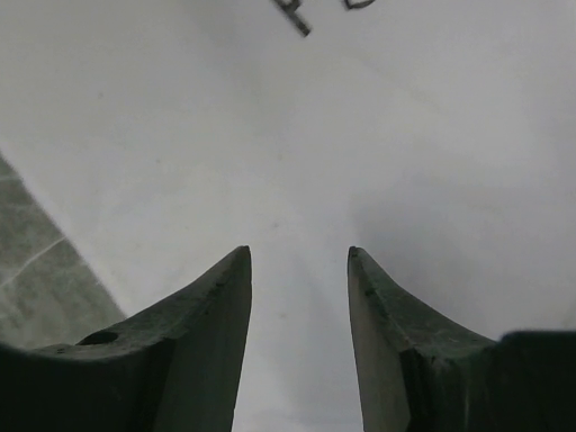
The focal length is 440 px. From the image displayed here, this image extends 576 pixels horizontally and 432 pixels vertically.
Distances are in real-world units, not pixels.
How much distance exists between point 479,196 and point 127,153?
0.188 m

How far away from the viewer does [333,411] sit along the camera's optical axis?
27.0 cm

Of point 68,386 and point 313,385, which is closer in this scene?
point 68,386

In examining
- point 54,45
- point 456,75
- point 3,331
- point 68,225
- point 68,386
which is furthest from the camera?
point 3,331

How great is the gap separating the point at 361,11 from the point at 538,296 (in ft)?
0.573

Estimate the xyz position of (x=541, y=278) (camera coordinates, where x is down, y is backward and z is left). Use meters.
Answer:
(0.033, -0.229, -0.136)

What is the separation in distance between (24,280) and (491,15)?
0.297 m

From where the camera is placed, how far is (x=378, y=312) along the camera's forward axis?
0.089 meters

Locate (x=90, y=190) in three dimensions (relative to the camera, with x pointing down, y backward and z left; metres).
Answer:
(-0.014, -0.252, 0.110)

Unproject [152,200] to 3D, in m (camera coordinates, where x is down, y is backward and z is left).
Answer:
(-0.009, -0.248, 0.074)

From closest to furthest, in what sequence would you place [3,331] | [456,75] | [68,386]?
[68,386] → [456,75] → [3,331]

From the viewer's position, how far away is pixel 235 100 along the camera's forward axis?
0.226 m

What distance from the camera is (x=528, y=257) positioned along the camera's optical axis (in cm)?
22.7

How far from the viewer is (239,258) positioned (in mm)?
134

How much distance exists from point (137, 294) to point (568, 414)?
262mm

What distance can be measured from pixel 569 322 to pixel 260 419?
0.621ft

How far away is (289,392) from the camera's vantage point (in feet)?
0.887

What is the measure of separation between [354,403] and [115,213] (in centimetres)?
17.9

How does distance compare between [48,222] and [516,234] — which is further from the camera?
[48,222]

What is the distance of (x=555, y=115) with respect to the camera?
20.6cm

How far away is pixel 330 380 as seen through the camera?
0.264 metres

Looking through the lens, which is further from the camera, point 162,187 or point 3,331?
point 3,331

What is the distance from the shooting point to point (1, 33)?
235 mm
